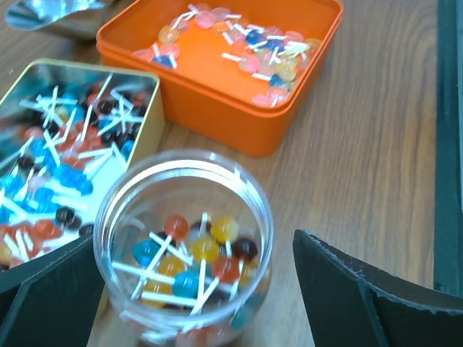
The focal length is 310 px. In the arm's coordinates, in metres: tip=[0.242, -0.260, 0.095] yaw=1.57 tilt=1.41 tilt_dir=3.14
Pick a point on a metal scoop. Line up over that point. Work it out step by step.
Metal scoop: at (75, 18)
Where the gripper would land: (205, 255)
Gap right in the image ≈ -0.136 m
Gap up in the image ≈ 0.254 m
Image right, in the arm's axes = (cos(yaw), sin(yaw)) = (cos(1.57), sin(1.57)) = (0.001, 1.000)
Image up, in the arm's axes = (-sin(yaw), cos(yaw)) = (-1.000, 0.001)
Move = gap right · image right + gap up · image up = -0.136 · (0.001, 1.000) + 0.254 · (-1.000, 0.001) = (-0.254, -0.136) m
Target = tip + move = (0.242, -0.260) + (-0.254, -0.136) = (-0.012, -0.396) m
Length of the move = √((-0.254)² + (-0.136)²) = 0.288 m
Lined up before moving (within 0.02 m)? 0.288 ≥ 0.02, so no
